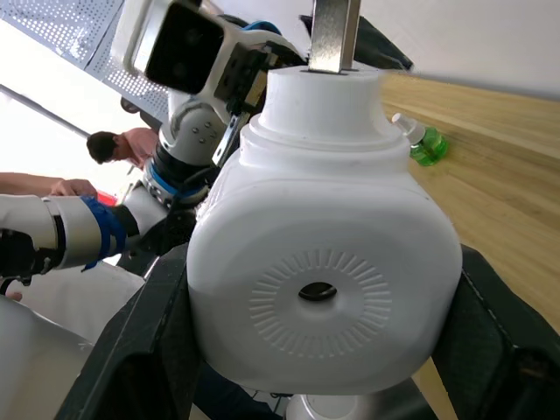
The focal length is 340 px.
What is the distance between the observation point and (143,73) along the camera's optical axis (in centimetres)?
16.3

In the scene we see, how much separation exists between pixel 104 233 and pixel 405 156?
31.5cm

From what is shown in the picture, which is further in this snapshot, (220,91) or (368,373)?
(220,91)

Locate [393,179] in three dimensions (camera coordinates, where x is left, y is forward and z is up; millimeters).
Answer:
(-22, 67, 6)

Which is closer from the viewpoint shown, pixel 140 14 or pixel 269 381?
pixel 269 381

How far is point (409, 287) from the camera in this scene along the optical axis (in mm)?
70

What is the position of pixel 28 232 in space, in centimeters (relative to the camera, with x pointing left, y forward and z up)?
(20.6, 27.3, -1.7)

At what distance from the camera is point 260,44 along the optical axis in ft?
0.642

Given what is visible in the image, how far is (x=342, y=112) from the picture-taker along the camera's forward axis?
6.5 cm

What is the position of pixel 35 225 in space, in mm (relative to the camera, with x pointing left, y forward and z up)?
(204, 278, -12)

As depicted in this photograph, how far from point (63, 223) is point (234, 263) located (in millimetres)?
290

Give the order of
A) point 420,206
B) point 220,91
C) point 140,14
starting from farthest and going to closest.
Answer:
point 220,91 → point 140,14 → point 420,206

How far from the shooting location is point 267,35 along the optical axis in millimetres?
199

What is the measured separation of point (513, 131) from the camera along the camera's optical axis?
362 mm

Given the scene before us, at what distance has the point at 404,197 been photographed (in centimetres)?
6.4

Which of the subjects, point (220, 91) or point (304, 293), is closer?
point (304, 293)

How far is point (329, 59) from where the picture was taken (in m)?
0.071

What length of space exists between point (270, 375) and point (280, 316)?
18 mm

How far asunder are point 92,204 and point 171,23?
0.739ft

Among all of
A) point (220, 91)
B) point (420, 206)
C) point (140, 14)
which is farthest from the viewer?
point (220, 91)

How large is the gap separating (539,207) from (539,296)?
0.082m

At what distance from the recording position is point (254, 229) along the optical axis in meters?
0.064

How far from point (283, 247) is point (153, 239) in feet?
0.998
